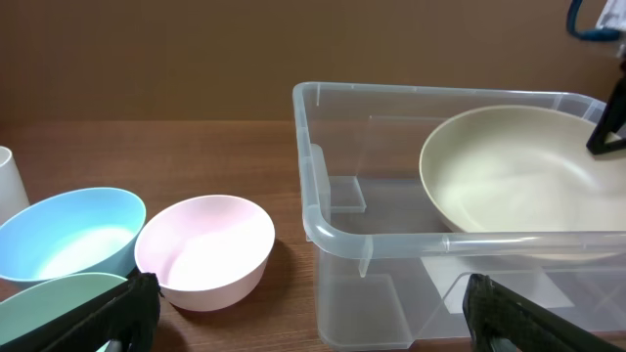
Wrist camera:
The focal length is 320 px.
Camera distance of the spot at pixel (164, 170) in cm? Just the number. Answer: 44.9
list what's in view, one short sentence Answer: A clear bin with a cream dish in it, blue, pink and pale green bowls, part of a white object at the left edge, and dark gripper parts, with a brown wood-look surface.
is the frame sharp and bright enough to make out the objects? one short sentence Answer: Yes, it's adequately lit and the main objects are clear, though the image is a bit soft.
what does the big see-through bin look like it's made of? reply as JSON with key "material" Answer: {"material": "clear plastic"}
